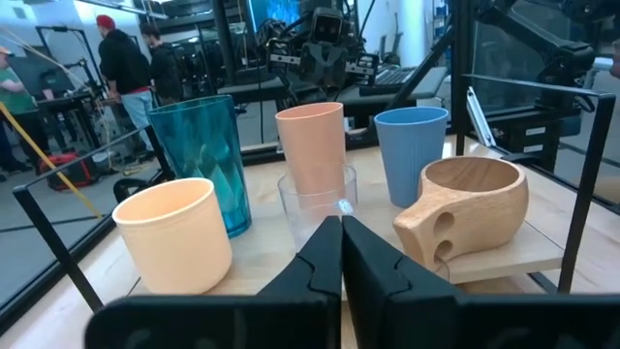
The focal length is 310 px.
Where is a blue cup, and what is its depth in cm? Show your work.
Pixel: (410, 126)
Endpoints: (383, 162), (441, 150)
Size in pixels = sqrt((441 - 383)^2 + (162 - 150)^2) = 59 px
Physical size ≈ 6.4 cm
Depth = focal length * physical size / size in pixels = 310 * 6.4 / 59 = 33.6 cm
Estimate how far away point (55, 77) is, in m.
3.998
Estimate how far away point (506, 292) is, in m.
0.301
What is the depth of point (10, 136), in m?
4.213
